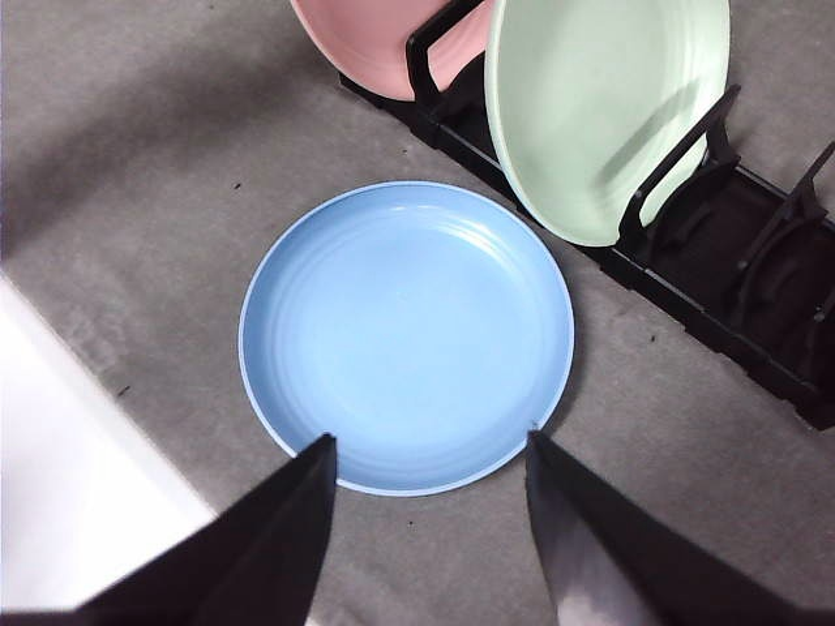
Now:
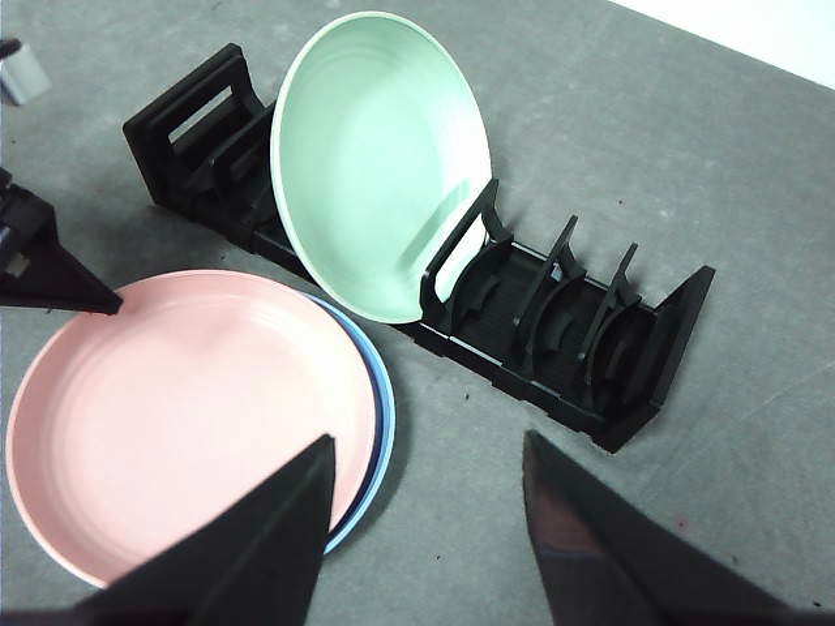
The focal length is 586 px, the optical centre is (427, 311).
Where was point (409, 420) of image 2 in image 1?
[583, 353]
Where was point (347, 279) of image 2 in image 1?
[543, 190]
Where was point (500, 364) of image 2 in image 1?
[702, 309]
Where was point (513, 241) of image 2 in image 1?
[737, 165]
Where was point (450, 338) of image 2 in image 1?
[646, 271]
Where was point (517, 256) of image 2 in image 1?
[738, 183]
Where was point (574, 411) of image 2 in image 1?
[784, 376]
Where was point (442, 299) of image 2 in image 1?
[644, 225]
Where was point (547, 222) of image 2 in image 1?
[780, 146]
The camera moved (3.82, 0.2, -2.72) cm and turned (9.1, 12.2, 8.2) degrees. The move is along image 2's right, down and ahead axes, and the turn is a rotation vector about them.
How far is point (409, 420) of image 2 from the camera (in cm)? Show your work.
Match in image 1: (583, 353)
Lens distortion: small
With the camera's turn undone = (583, 353) rotated by (-9.1, -12.2, -8.2) degrees = (468, 432)
Disparity in x = 468 − 409 = 59 px
Pixels from centre = 468 − 427 = 41 px
Depth = (focal length × move right − pixels from centre × move ahead) / disparity = (586 × 3.82 − 41 × (-2.72)) / 59 = (2238.52 − (-111.52)) / 59 = 2350.04 / 59 = 39.8 cm
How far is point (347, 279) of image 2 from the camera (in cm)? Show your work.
Match in image 1: (543, 190)
Lens distortion: small
With the camera's turn undone = (543, 190) rotated by (-9.1, -12.2, -8.2) degrees = (405, 280)
Disparity in x = 405 − 347 = 58 px
Pixels from centre = 405 − 427 = -22 px
Depth = (focal length × move right − pixels from centre × move ahead) / disparity = (586 × 3.82 − (-22) × (-2.72)) / 58 = (2238.52 − 59.84) / 58 = 2178.68 / 58 = 37.6 cm
